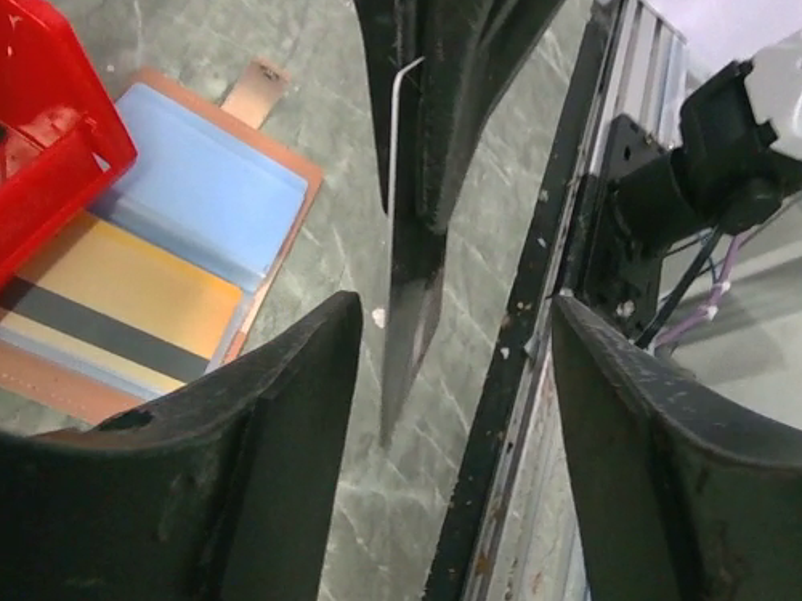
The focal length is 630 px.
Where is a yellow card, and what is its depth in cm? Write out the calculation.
Pixel: (109, 306)
Opposite edges: (85, 362), (145, 242)
Apparent span = √((145 − 85)² + (362 − 242)²) = 134 px
Actual span ≈ 5.4 cm
Depth = focal length × actual span / apparent span = 630 × 5.4 / 134 = 25.4 cm
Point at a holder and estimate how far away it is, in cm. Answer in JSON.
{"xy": [188, 186], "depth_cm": 29.1}
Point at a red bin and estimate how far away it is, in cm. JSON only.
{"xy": [13, 129], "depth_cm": 26.3}
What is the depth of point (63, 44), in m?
0.219
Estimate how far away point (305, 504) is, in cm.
9.6
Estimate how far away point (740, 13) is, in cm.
64.9
